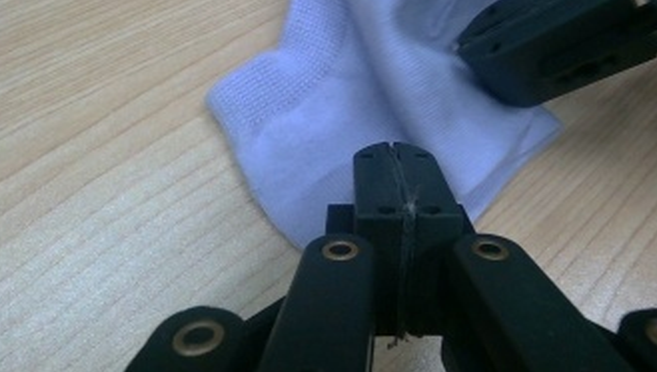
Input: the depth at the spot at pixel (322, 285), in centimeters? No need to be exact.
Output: About 6 centimeters from the camera.
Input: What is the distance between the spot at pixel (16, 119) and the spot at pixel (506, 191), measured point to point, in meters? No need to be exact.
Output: It's about 0.14 meters.
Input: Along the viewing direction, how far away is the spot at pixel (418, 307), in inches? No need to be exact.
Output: Somewhere near 3 inches.
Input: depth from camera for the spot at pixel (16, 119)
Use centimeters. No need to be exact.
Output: That's 12 centimeters.
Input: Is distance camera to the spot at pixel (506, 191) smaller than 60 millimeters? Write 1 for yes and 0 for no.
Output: 0
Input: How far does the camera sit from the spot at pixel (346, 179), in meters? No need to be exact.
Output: 0.11 meters.
